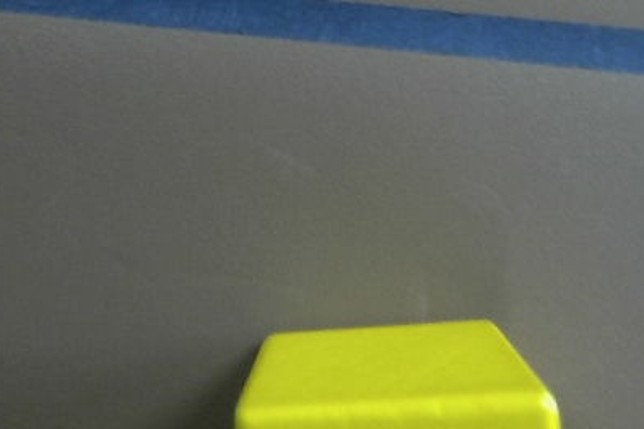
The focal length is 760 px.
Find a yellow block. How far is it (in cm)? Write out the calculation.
Pixel: (430, 408)
Endpoints: (238, 407), (555, 407)
Size in pixels = 555 - 238 = 317 px
Physical size ≈ 4.8 cm
Distance from the camera = focal length × physical size / size in pixels = 760 × 4.8 / 317 = 11.5 cm
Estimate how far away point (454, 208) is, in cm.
16.5
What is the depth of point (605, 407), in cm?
16.1
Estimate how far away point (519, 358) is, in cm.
13.3
